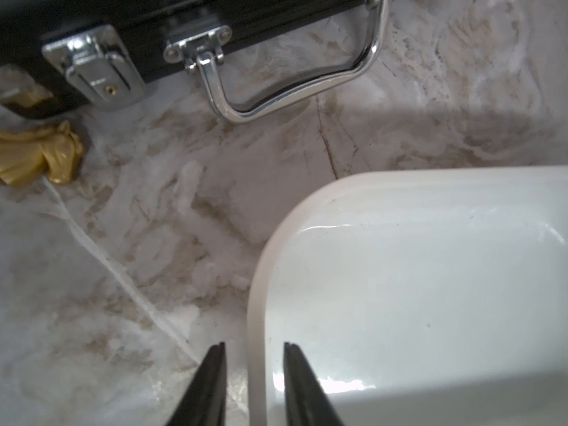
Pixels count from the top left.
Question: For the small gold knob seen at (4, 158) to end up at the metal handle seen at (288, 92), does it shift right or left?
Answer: right

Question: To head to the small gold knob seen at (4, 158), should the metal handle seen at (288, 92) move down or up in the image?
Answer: down

